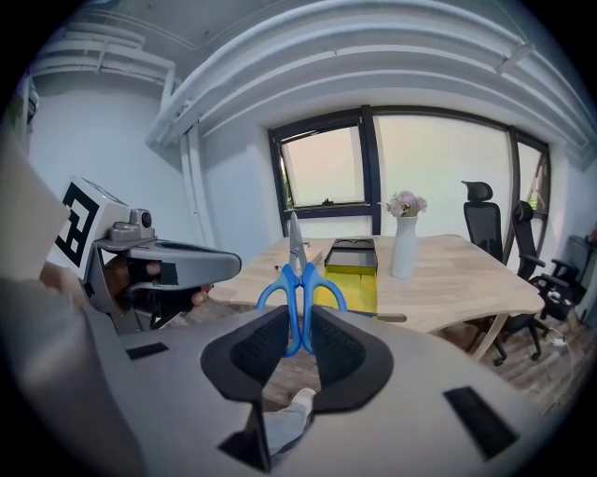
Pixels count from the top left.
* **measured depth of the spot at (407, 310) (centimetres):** 32.4
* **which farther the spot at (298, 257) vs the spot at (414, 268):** spot at (414, 268)
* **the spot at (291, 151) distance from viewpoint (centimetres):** 136.0
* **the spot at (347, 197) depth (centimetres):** 138.9
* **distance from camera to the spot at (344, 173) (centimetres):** 129.9
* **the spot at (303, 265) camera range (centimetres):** 13.9
